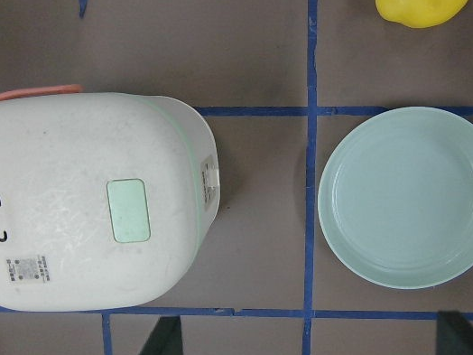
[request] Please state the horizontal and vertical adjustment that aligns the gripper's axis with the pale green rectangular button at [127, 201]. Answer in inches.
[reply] It's 4.5 inches left and 1.0 inches up.
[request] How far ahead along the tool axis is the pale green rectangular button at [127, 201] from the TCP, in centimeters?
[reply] Approx. 13.4 centimeters.
